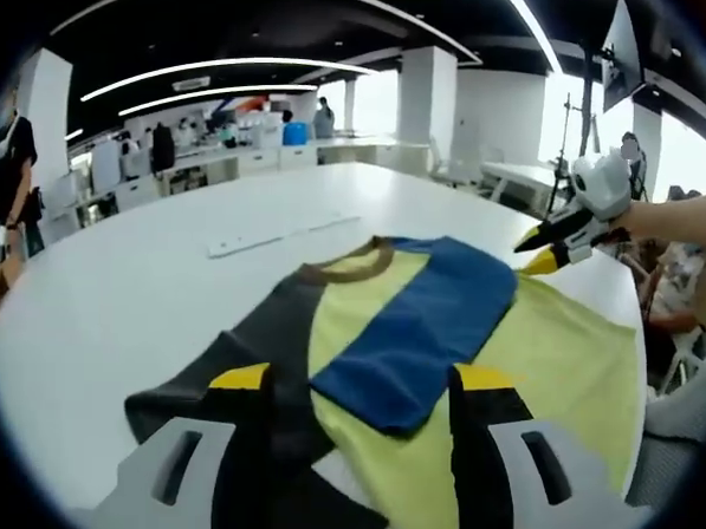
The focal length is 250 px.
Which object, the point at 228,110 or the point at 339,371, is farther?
the point at 228,110

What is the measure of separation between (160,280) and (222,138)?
518.8 centimetres

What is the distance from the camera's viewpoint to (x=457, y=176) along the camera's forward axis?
3.374m

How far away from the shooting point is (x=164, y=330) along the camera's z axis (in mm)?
211

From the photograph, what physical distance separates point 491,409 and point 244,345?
202 millimetres

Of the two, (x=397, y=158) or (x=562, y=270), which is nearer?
(x=562, y=270)

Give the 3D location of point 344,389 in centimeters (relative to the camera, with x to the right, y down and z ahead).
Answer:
(-0.7, 9.4, 17.3)

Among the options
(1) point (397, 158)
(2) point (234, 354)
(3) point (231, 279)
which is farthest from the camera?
(1) point (397, 158)

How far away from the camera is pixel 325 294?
0.274m

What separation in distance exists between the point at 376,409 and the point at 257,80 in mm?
6851

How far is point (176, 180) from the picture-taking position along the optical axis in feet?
11.689

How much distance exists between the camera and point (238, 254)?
1.169 ft

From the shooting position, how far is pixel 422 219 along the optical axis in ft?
1.613

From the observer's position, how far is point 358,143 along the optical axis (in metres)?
2.698

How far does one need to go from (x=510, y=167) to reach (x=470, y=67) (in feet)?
10.111

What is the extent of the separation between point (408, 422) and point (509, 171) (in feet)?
7.228

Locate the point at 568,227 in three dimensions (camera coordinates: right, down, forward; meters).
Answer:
(0.278, -0.048, 0.233)

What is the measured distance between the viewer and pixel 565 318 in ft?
0.752

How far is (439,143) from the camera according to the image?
12.175 feet

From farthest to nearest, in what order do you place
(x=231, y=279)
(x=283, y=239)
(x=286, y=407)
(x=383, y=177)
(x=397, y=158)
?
(x=397, y=158), (x=383, y=177), (x=283, y=239), (x=231, y=279), (x=286, y=407)

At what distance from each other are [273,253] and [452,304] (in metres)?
0.256

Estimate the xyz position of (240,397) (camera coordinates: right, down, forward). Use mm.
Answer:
(-42, 49, 77)
